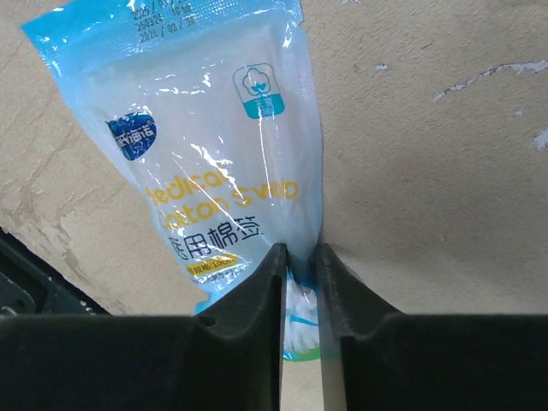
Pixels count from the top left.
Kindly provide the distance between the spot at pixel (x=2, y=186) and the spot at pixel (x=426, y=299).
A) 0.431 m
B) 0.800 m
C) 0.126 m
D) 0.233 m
D) 0.233 m
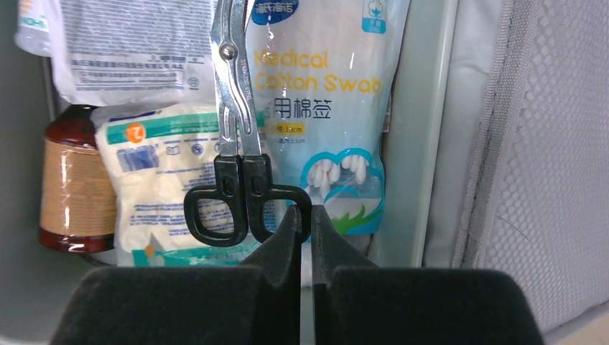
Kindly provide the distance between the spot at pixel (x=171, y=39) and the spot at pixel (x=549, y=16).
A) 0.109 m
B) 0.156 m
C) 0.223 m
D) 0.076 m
B) 0.156 m
